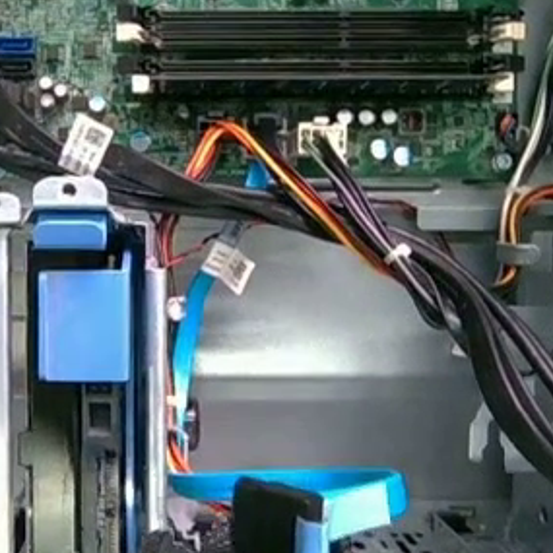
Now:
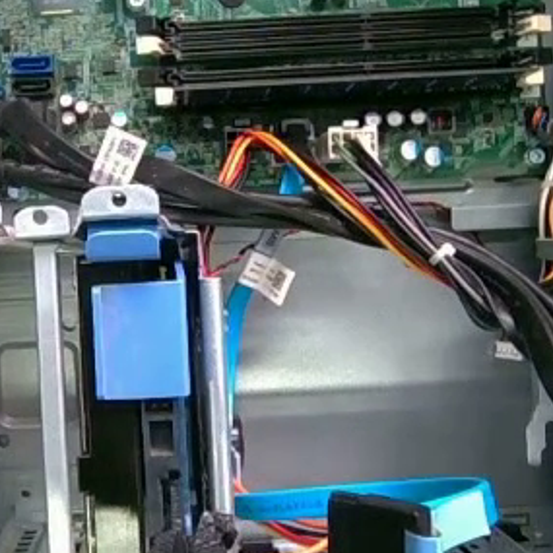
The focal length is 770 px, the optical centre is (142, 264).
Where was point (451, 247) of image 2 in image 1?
[406, 247]
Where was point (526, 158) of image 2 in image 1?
[494, 162]
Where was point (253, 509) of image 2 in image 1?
[195, 488]
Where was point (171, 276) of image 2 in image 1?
[118, 266]
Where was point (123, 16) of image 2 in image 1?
[106, 1]
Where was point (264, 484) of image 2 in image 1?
[214, 465]
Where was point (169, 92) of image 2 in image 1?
[146, 80]
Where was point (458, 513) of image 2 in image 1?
[357, 503]
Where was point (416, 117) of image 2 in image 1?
[387, 117]
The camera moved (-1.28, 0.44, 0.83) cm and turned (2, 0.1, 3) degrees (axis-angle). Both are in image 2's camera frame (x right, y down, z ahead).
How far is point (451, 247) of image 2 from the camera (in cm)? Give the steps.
Same point in image 1: (406, 247)
Lens distortion: small
With the camera's turn undone = (406, 247) rotated by (-2, -0.1, -3) degrees = (404, 260)
Shift in x = 404 − 451 = -47 px
Pixels from centre = 404 − 142 = 262 px
Depth = (focal length × move right − pixels from centre × move ahead) ÷ shift = (770 × (-1.28) − 262 × 0.83) ÷ (-47) = (-985.6 − 217.46) ÷ (-47) = -1203.06 ÷ (-47) = 25.6 cm
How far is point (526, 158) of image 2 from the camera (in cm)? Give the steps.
Same point in image 1: (494, 162)
Lens distortion: small
With the camera's turn undone = (494, 162) rotated by (-2, -0.1, -3) degrees = (486, 171)
Shift in x = 486 − 526 = -40 px
Pixels from centre = 486 − 142 = 344 px
Depth = (focal length × move right − pixels from centre × move ahead) ÷ shift = (770 × (-1.28) − 344 × 0.83) ÷ (-40) = (-985.6 − 285.52) ÷ (-40) = -1271.12 ÷ (-40) = 31.8 cm
